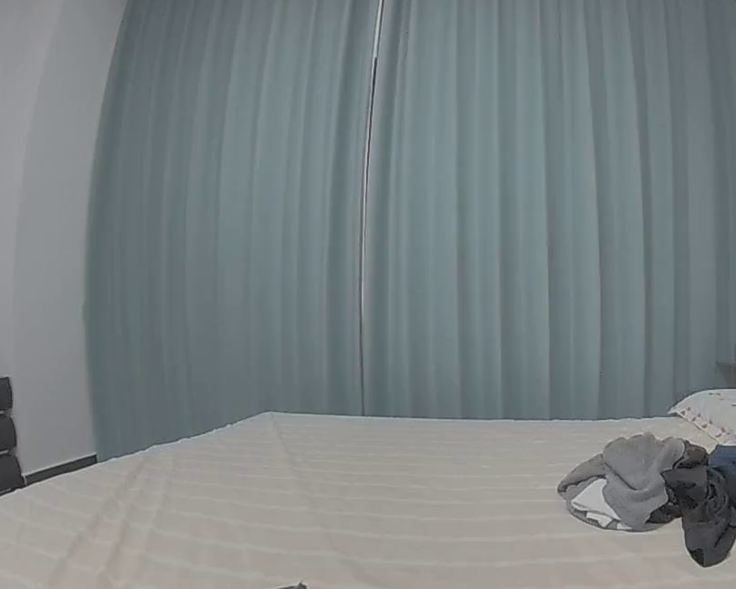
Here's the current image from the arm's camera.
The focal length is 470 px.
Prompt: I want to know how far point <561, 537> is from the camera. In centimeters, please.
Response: 58.8

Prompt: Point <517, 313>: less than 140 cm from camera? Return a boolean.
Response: False

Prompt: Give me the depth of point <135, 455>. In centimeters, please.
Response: 117.7

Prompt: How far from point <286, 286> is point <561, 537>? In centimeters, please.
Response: 174.2

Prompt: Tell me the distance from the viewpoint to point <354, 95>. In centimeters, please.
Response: 215.1

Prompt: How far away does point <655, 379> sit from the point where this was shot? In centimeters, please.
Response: 166.8

